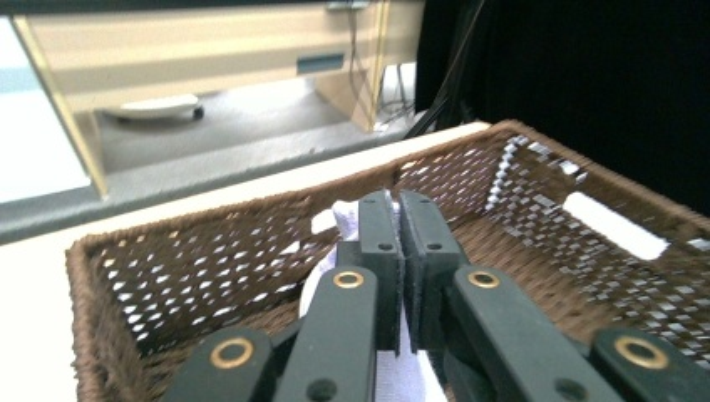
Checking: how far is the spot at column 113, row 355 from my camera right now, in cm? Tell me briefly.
The spot at column 113, row 355 is at a depth of 18.7 cm.
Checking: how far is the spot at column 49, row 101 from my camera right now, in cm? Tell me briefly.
The spot at column 49, row 101 is at a depth of 110.0 cm.
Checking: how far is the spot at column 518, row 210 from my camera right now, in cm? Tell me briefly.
The spot at column 518, row 210 is at a depth of 39.2 cm.
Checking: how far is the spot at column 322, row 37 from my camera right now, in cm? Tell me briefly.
The spot at column 322, row 37 is at a depth of 143.7 cm.
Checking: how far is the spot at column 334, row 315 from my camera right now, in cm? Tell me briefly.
The spot at column 334, row 315 is at a depth of 6.1 cm.
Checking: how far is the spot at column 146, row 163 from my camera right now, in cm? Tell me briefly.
The spot at column 146, row 163 is at a depth of 148.9 cm.
